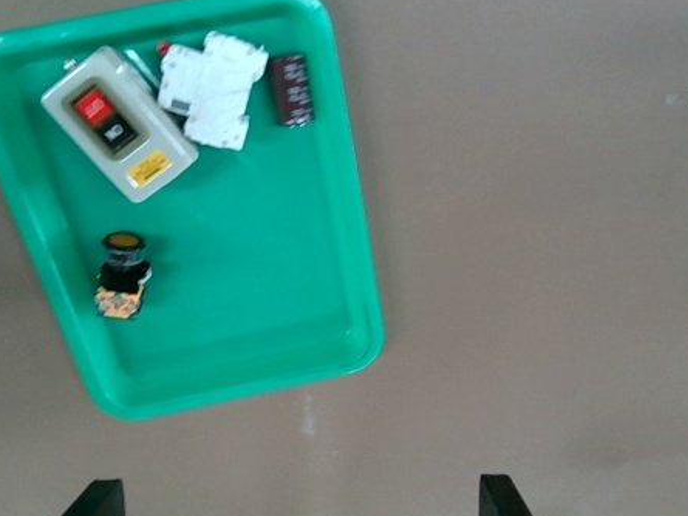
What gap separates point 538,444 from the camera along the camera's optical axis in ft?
2.152

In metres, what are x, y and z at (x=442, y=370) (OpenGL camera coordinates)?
(0.099, -0.112, -0.598)

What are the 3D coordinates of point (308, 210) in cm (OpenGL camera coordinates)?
(-3.0, 4.0, -50.9)

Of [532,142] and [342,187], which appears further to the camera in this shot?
[532,142]

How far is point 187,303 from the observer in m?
0.528

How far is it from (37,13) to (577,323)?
0.540 m

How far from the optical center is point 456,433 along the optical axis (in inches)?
24.91

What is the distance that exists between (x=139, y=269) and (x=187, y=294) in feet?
0.173

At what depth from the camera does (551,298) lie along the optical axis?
1.907 feet

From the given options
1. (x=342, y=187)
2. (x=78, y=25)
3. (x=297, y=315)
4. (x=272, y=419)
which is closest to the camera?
(x=78, y=25)

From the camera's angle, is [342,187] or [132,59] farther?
[342,187]

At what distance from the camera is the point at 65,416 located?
559 millimetres

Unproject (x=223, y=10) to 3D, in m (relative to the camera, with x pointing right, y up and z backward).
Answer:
(-0.085, 0.176, -0.424)

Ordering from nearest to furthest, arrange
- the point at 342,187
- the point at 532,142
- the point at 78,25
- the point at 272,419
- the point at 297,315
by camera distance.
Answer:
the point at 78,25
the point at 342,187
the point at 532,142
the point at 297,315
the point at 272,419

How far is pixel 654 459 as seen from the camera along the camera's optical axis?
691 mm

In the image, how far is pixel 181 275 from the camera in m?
0.516

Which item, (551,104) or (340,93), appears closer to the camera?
(340,93)

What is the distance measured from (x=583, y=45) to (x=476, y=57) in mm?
90

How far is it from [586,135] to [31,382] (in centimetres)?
54.1

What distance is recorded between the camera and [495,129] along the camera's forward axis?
50.5 centimetres

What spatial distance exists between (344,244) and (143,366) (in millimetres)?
217

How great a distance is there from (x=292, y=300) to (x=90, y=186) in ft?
0.637

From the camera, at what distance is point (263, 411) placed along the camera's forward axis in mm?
587
